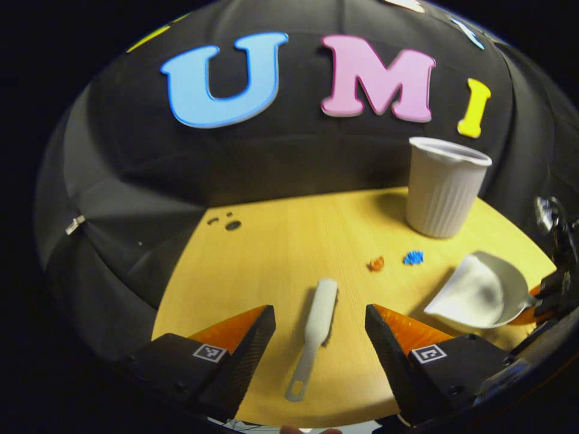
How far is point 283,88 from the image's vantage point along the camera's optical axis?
39.9 cm

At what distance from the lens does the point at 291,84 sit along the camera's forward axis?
39.0 centimetres

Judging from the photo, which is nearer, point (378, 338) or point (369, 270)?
point (378, 338)

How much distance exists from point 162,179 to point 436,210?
827mm

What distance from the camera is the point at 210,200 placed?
2.088 feet

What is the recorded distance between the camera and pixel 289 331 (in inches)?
11.47

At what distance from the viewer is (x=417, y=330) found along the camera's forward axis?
83 mm

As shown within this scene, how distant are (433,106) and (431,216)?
433 millimetres

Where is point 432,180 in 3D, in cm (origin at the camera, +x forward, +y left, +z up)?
(36.1, -33.8, 10.3)

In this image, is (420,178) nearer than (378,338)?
No

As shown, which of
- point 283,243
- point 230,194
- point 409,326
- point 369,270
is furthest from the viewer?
point 230,194

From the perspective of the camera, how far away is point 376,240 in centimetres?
44.8

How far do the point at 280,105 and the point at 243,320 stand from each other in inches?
20.65

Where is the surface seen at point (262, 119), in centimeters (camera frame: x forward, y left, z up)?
(46.2, 8.2, 29.9)

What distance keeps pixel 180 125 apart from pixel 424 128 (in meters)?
0.771

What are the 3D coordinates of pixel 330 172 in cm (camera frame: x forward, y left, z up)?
(59.6, -12.8, 16.3)

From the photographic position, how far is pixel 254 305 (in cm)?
35.1

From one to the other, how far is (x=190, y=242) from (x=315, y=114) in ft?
1.881

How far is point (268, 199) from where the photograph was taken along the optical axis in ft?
2.169

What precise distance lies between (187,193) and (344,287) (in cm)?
58.4

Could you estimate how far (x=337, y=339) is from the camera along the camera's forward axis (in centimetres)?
26.1

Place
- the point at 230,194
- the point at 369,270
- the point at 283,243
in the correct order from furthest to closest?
the point at 230,194 > the point at 283,243 > the point at 369,270

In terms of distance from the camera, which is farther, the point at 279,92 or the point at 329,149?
the point at 329,149
